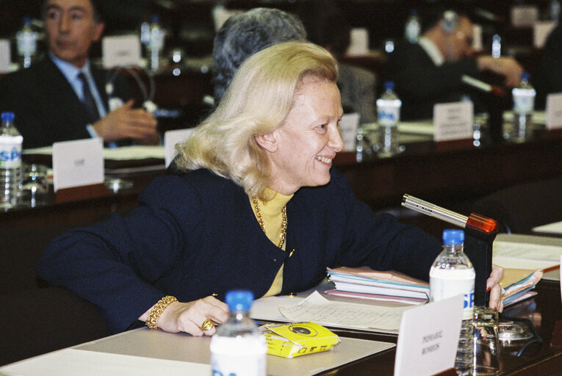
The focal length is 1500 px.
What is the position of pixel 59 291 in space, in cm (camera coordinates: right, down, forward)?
(-40, 19, 272)

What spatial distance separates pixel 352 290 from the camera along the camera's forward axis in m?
3.18

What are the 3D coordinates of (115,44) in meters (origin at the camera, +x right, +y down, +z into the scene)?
(-0.96, -0.83, 8.67)

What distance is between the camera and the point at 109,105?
683cm

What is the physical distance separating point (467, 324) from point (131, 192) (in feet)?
8.13

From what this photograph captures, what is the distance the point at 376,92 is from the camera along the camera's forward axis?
10.3 meters

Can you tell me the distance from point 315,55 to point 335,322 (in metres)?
0.67

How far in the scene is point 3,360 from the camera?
2.47 m

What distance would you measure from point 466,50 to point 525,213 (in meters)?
4.47

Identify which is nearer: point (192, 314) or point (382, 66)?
point (192, 314)

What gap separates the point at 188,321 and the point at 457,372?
0.53 metres

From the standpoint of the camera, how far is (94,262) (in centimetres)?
281

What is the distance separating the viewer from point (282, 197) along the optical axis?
10.7 feet

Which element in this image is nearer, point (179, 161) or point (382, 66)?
point (179, 161)

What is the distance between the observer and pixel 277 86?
10.1 feet

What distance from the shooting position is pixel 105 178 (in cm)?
507

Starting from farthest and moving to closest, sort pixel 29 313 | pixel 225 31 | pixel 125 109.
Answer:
pixel 125 109
pixel 225 31
pixel 29 313

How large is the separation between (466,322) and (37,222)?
90.6 inches

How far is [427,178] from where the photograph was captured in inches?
250

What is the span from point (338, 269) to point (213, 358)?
1553 mm

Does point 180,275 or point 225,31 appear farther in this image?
point 225,31

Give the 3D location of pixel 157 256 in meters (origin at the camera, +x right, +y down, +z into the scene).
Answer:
(-0.25, 0.14, 3.00)

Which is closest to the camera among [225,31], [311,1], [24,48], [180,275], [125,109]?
[180,275]
